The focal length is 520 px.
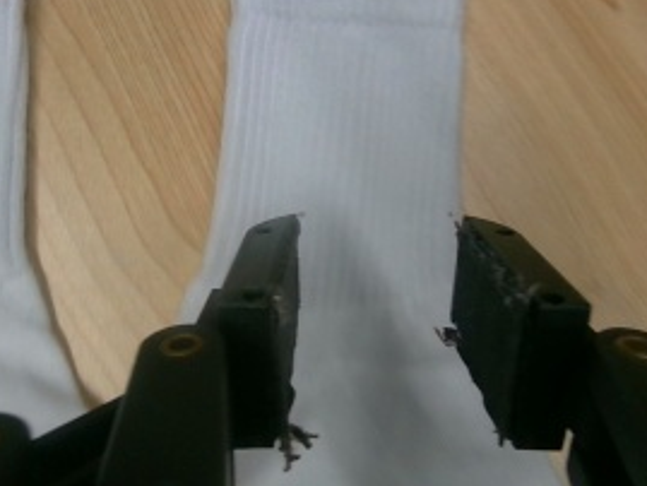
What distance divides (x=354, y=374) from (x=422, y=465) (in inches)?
1.20

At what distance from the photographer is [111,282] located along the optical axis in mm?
145

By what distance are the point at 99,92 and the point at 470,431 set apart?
14.4cm

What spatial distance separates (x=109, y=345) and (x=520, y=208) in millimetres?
124

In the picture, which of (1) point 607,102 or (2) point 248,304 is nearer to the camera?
(2) point 248,304

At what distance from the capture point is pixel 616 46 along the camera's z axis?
166 millimetres

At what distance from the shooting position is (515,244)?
0.089 metres

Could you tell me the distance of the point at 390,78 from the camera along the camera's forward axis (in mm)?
160

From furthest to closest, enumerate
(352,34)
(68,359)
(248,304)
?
(352,34) > (68,359) > (248,304)

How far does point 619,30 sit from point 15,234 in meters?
0.194

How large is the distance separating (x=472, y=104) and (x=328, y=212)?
0.057m

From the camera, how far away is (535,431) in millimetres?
76

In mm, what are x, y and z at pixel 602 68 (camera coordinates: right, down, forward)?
(89, -56, 164)

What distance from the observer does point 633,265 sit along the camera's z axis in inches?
6.09

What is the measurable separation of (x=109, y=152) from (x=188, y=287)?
1.81 inches

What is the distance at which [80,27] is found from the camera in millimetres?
157

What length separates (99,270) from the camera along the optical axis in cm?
14.6

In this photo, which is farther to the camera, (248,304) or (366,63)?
(366,63)

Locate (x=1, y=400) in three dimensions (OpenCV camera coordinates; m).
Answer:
(-0.084, 0.041, 0.136)

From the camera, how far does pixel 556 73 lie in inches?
6.43

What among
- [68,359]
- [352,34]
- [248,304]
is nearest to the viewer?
[248,304]

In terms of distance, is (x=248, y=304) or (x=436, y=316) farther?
(x=436, y=316)

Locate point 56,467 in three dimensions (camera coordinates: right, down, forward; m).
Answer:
(-0.031, 0.027, 0.062)
